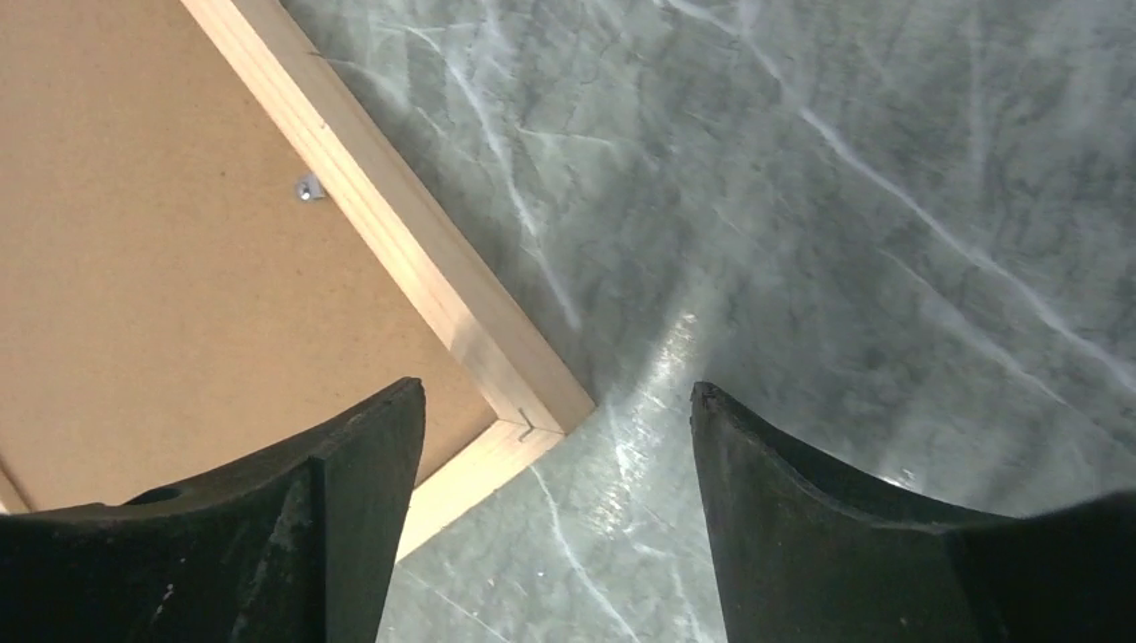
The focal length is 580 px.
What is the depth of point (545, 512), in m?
0.184
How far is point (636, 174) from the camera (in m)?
0.147
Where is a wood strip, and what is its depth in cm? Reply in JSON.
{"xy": [448, 281], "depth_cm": 15.5}
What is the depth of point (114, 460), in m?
0.269
